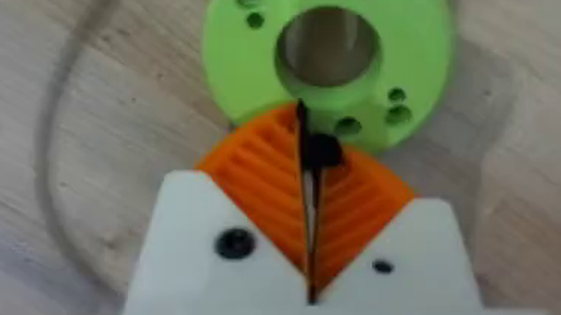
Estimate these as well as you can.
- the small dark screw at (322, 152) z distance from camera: 17.8cm
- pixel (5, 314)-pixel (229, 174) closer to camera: pixel (229, 174)
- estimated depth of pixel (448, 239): 14.7cm
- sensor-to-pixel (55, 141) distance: 22.8cm
